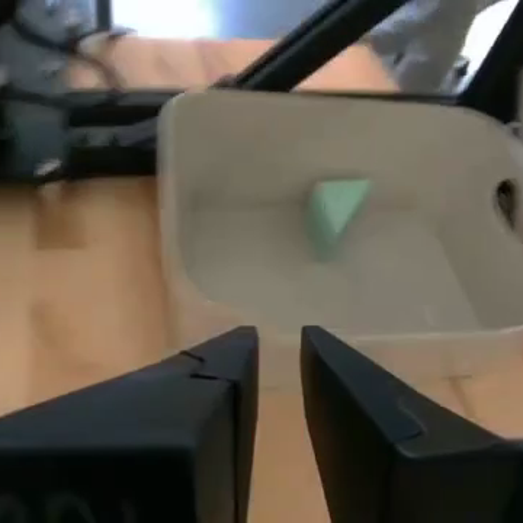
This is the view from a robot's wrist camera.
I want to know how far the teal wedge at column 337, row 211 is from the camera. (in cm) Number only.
28
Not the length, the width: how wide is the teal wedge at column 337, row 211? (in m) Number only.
0.03
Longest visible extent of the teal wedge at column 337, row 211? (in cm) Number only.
4
